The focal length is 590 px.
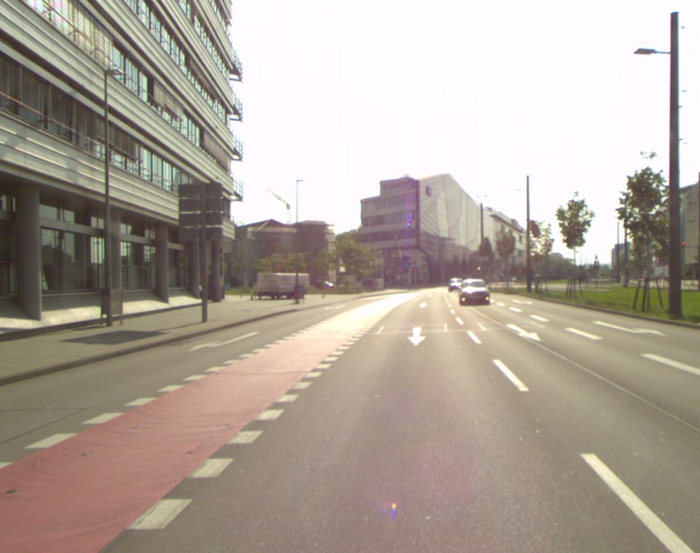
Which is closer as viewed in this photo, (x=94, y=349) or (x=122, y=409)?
(x=122, y=409)

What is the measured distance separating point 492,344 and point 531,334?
228 centimetres

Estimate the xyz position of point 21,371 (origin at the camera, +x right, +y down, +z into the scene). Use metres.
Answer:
(-6.20, 1.82, 12.02)

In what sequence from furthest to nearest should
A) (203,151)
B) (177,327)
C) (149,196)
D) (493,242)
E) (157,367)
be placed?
1. (493,242)
2. (203,151)
3. (149,196)
4. (177,327)
5. (157,367)

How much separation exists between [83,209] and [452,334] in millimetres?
14803

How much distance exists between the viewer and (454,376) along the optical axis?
32.2 feet

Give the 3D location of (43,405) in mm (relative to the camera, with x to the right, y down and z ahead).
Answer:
(-4435, 1912, 9185)

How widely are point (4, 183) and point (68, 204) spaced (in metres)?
4.64

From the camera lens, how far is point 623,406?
22.9 ft

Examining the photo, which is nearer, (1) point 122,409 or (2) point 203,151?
(1) point 122,409

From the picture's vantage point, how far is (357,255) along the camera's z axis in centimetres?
6771

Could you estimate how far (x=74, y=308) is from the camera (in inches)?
824

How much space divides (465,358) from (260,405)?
4.86 meters

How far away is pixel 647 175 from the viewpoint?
2112 cm

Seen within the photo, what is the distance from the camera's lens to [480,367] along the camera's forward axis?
10.5 metres

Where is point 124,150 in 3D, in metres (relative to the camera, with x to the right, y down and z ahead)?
(-8.57, -4.85, 24.06)

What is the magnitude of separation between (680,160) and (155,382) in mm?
16185

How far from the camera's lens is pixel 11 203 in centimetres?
1848

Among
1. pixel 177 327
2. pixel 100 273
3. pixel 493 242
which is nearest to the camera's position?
pixel 177 327

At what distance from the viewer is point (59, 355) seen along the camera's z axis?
46.7 ft

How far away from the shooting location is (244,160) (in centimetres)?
4929

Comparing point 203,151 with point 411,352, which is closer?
point 411,352

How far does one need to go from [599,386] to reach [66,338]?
15156 millimetres
